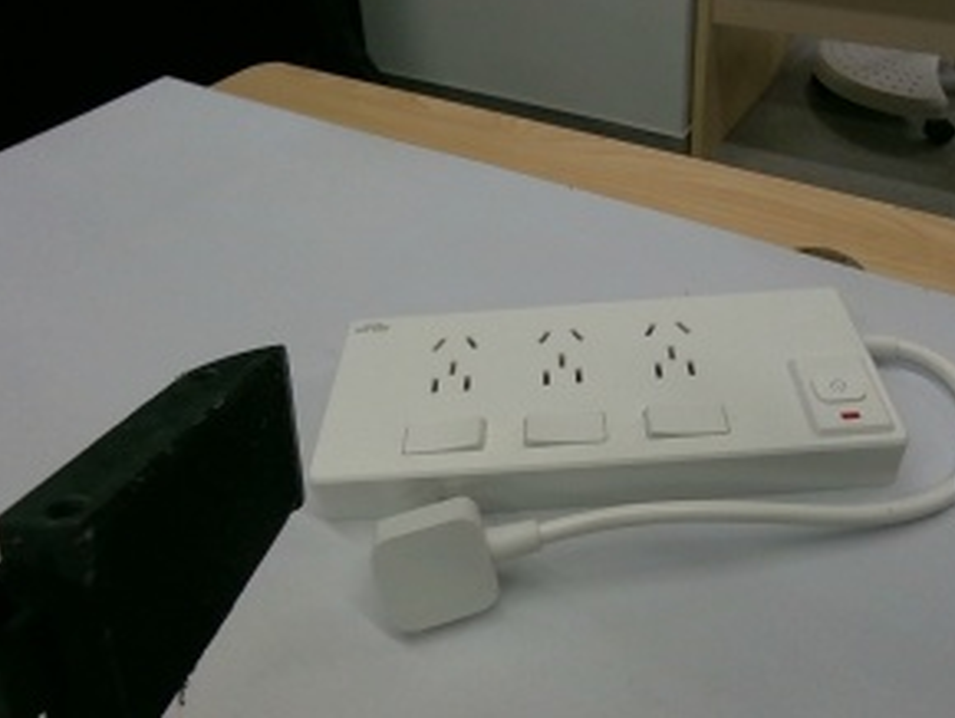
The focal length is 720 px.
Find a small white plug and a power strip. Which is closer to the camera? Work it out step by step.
Small white plug: pixel (433, 558), depth ~ 22.2 cm
Power strip: pixel (676, 396), depth ~ 26.9 cm
Compare the depths: 22.2 < 26.9
Closer to the camera: small white plug
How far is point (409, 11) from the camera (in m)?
1.721
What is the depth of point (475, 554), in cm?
22.4
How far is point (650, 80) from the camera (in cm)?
152.4
